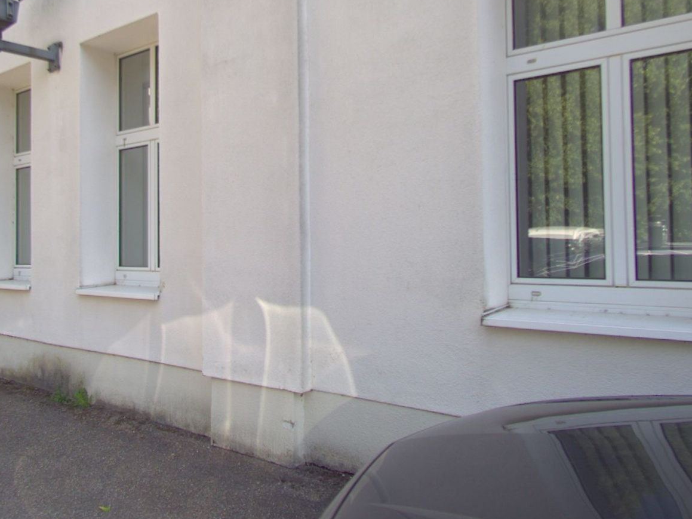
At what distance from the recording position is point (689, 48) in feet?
10.1

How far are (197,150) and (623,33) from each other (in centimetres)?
280

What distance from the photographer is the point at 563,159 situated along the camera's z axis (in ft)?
12.5

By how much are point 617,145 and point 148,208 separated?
12.2 ft

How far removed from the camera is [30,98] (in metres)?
5.64

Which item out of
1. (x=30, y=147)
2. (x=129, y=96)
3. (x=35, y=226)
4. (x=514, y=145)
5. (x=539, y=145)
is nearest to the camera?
(x=514, y=145)

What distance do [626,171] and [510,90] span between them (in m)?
0.84

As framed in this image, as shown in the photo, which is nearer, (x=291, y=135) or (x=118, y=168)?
(x=291, y=135)

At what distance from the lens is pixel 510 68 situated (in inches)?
138

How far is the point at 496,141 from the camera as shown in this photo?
332 cm

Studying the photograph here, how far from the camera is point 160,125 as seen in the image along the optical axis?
201 inches

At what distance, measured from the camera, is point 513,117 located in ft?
11.5

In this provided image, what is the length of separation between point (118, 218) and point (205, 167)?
1689 millimetres

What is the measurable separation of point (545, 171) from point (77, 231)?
3938 mm

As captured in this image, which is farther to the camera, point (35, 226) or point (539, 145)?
point (35, 226)

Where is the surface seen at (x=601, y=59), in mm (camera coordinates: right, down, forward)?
(1330, -1029, 3271)

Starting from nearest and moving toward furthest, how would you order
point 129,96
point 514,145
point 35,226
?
point 514,145, point 129,96, point 35,226

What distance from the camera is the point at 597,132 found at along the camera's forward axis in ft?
12.5

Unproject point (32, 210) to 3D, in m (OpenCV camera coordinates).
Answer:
(-3.13, -0.46, 5.61)

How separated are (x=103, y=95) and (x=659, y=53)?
4503mm

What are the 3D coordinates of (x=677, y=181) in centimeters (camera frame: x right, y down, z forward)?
(181, -42, 353)

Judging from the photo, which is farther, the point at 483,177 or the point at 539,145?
the point at 539,145

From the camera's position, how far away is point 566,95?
3856 millimetres
